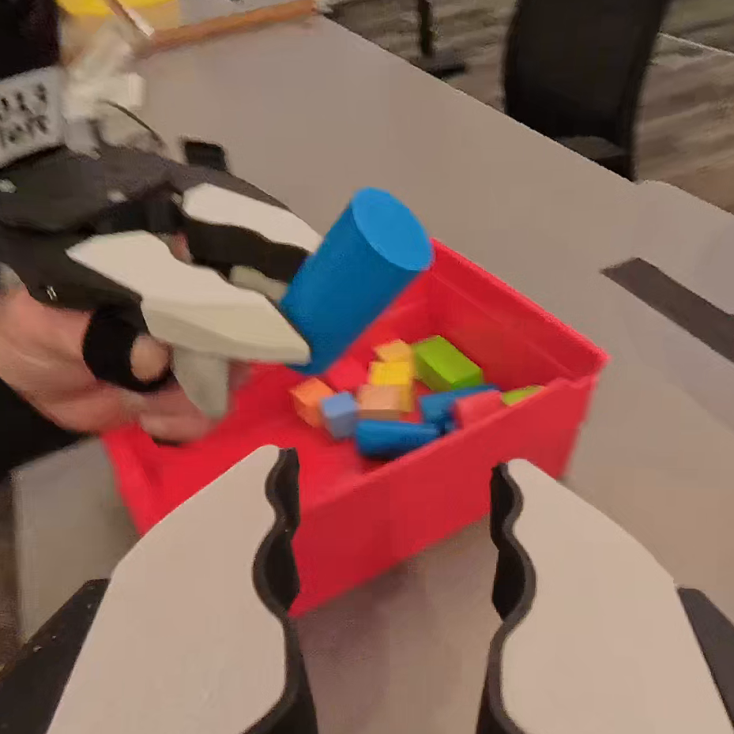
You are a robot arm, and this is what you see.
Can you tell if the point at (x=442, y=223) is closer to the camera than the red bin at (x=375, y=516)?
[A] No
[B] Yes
[A] No
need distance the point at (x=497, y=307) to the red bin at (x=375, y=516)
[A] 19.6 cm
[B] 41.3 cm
[A] 19.6 cm
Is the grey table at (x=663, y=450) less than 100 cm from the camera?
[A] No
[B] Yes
[B] Yes
